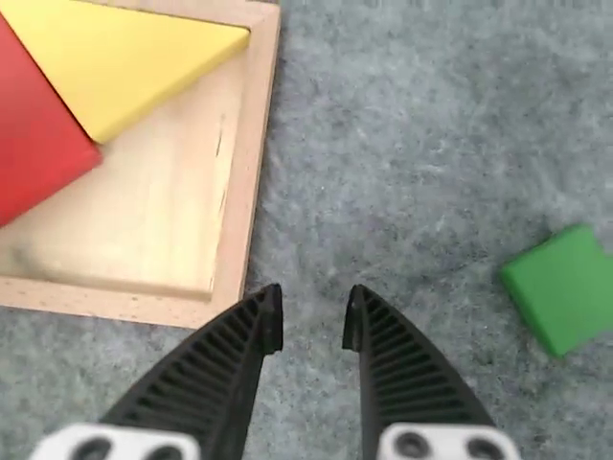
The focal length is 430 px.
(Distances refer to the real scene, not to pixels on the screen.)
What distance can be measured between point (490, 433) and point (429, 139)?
121 mm

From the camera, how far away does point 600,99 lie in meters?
0.176

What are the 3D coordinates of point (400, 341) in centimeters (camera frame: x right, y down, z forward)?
(2.4, 2.8, 10.4)

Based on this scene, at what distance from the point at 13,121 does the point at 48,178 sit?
0.083ft

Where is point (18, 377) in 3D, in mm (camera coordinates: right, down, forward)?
(-104, 56, 159)

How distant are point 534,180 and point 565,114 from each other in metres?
0.030

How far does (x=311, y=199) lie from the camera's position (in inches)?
6.65

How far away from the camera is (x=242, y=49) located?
6.74 inches

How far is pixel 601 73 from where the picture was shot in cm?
17.7

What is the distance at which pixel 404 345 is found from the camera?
0.102 m

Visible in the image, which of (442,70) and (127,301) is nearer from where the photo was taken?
(127,301)

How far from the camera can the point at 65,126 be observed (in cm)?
15.8

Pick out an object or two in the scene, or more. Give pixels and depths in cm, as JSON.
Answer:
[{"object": "green square", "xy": [562, 297], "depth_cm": 16.0}]

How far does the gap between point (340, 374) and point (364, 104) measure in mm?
105

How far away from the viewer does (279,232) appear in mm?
167

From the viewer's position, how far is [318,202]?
0.554ft
